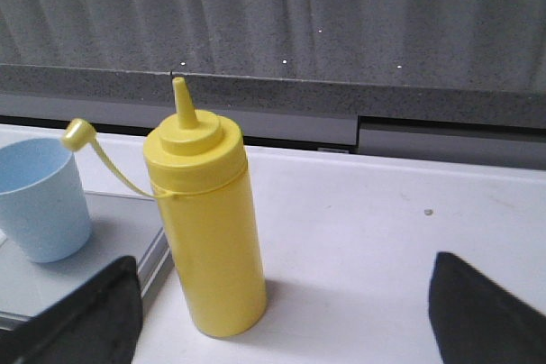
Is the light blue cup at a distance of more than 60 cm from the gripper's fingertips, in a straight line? No.
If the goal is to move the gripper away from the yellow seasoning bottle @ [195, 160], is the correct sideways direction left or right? Right.
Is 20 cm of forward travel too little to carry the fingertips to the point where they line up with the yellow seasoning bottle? No.
